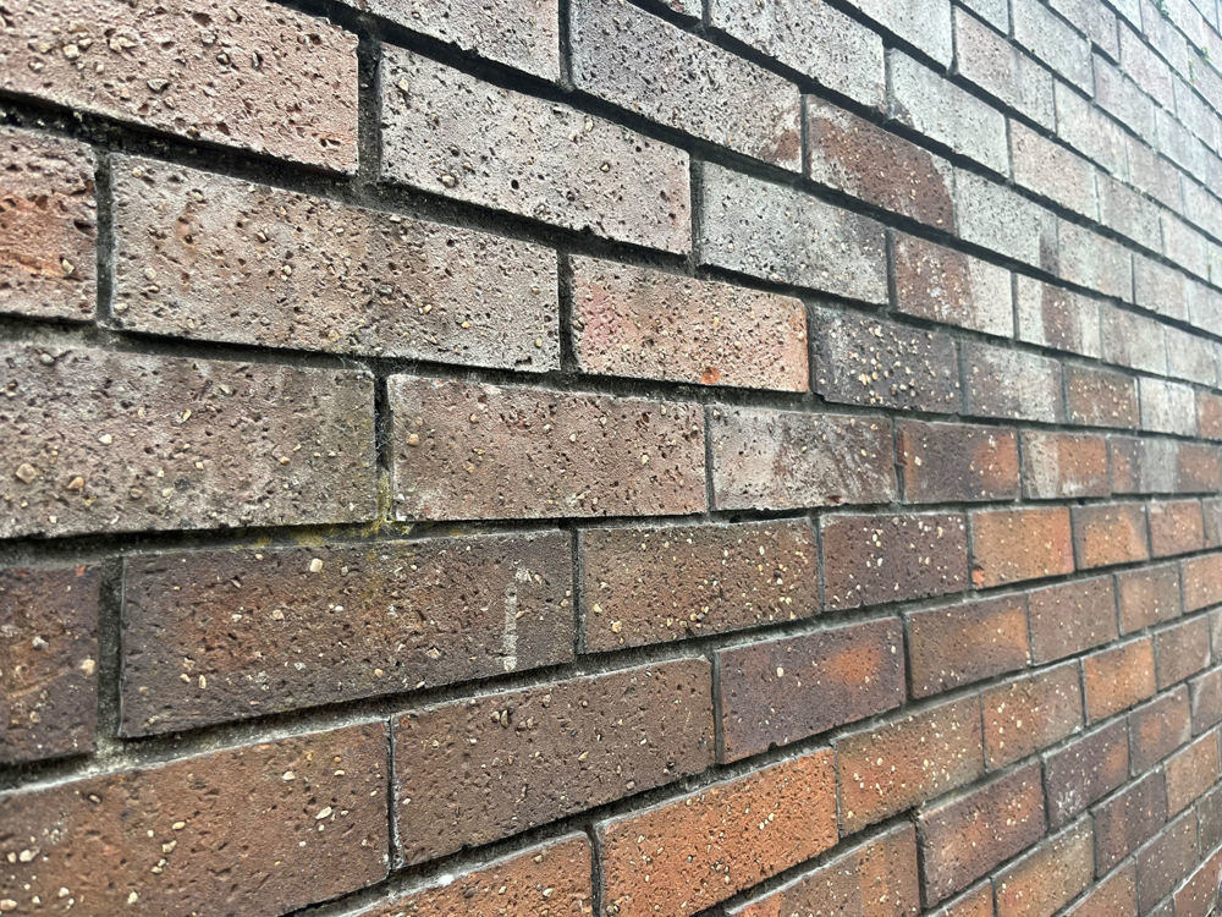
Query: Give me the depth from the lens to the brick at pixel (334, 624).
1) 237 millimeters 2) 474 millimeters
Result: 2)
